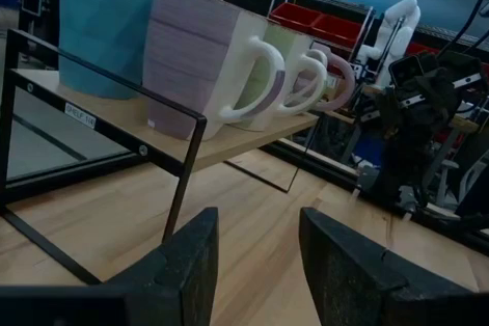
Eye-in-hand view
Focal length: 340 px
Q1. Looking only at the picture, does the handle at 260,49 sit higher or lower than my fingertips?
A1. higher

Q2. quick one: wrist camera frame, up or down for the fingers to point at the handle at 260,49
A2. up

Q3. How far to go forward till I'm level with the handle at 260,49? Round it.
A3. 15 centimeters

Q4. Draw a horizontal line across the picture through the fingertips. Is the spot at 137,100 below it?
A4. no

